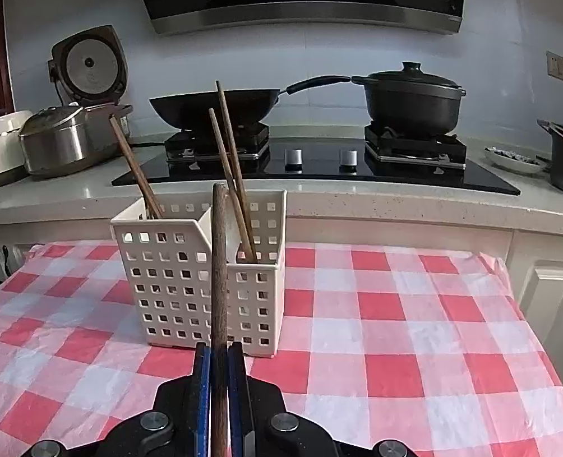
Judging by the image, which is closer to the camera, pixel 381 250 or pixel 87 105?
pixel 381 250

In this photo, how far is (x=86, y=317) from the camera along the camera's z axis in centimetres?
38.3

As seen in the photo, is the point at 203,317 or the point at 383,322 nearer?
the point at 203,317

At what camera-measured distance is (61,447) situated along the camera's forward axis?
54mm

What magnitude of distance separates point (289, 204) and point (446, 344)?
0.301m

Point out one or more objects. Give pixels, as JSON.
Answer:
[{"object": "darker chopstick", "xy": [220, 259]}]

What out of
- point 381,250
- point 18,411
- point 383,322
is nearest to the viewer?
point 18,411

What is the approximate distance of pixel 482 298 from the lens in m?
0.417

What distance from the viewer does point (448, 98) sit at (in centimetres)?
63.9

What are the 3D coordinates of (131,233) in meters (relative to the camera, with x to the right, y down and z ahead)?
(-0.131, 0.003, 0.284)

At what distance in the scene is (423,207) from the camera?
0.509 metres

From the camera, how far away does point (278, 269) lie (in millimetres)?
288

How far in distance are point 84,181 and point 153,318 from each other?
1.764ft

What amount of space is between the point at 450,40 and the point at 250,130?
756 millimetres

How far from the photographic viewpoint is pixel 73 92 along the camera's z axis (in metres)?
0.973

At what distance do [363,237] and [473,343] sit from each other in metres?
0.261

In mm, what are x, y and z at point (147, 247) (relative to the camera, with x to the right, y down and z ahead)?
(-117, 15, 287)

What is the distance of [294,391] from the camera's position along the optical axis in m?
0.289
